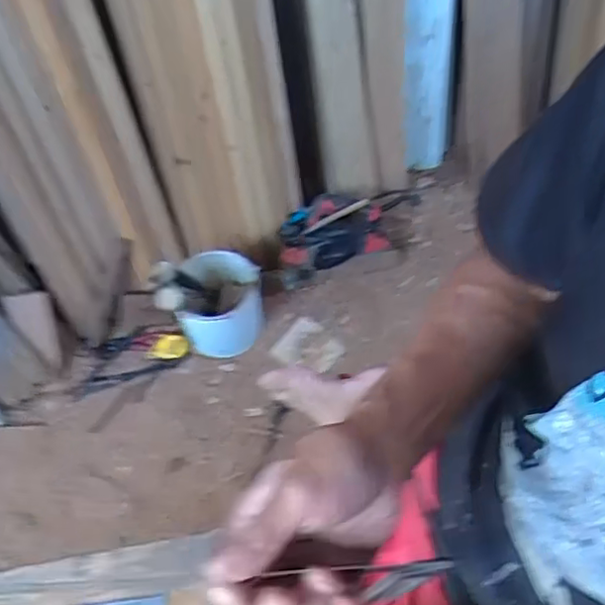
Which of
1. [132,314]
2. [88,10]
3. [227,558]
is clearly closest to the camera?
[227,558]

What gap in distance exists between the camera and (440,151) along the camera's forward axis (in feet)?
5.739

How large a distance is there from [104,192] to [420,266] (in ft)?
2.419

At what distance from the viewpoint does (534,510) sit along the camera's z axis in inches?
15.86

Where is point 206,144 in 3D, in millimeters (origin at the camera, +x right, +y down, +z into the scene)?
(-207, -343, 1379)

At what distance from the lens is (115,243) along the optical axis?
1.429 metres

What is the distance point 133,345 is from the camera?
1518mm

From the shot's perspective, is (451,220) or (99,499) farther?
(451,220)

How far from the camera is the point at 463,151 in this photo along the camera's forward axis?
1.735 meters

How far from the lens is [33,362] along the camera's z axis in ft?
4.649

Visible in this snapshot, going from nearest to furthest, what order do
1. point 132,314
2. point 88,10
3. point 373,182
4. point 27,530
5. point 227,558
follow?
point 227,558 < point 88,10 < point 27,530 < point 132,314 < point 373,182

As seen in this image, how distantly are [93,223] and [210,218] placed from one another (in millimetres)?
278

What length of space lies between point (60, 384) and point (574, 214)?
4.324 ft

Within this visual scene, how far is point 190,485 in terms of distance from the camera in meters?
1.354

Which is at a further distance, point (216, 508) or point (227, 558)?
point (216, 508)

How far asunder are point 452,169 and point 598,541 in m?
1.504

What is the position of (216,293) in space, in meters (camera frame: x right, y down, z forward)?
(-0.195, -0.021, 1.449)

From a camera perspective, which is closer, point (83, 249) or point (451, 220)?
point (83, 249)

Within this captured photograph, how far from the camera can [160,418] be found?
1422 millimetres

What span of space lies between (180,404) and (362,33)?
3.441 ft

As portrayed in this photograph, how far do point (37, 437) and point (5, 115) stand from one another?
2.178ft

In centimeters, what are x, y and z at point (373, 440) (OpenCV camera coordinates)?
(4.4, 8.5, 38.7)

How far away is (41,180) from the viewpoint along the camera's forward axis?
1.277 meters
